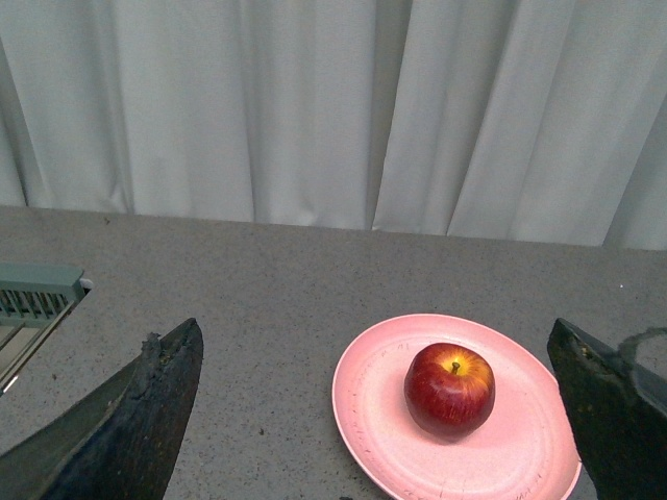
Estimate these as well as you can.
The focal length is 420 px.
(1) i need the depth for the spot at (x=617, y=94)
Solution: 57 cm
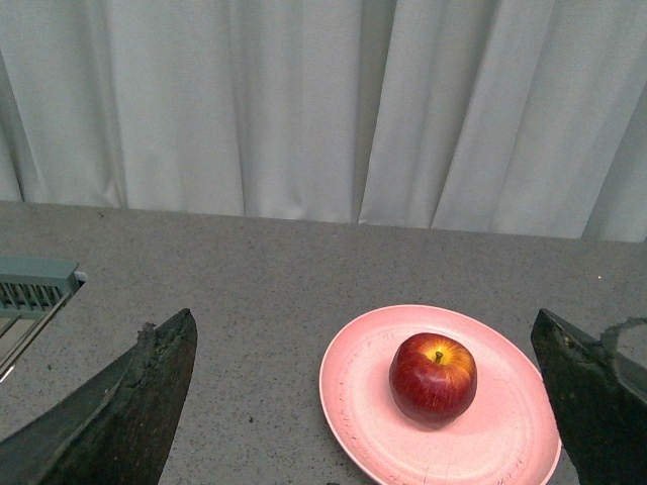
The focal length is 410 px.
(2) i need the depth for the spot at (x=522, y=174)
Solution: 65 cm
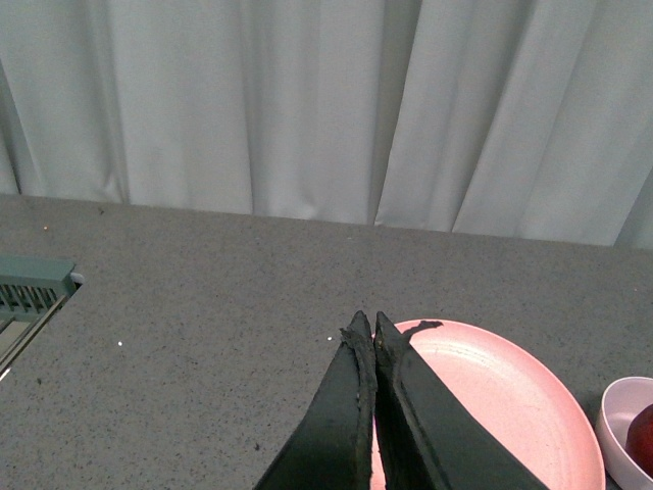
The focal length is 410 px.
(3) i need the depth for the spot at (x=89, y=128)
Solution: 63 cm
